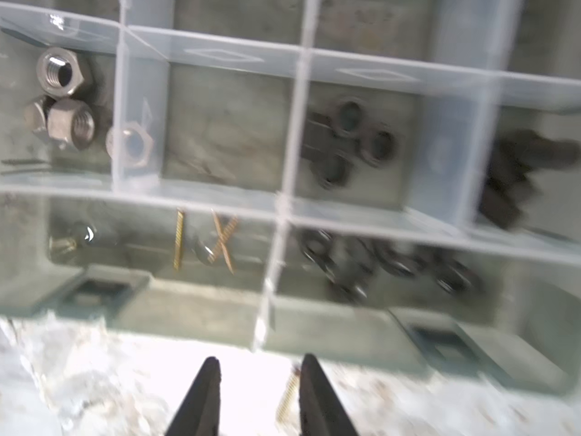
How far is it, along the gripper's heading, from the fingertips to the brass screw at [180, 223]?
10.0 centimetres

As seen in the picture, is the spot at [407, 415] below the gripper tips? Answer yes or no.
Yes

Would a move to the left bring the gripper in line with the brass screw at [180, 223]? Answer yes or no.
Yes

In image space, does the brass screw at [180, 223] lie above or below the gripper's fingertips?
Above

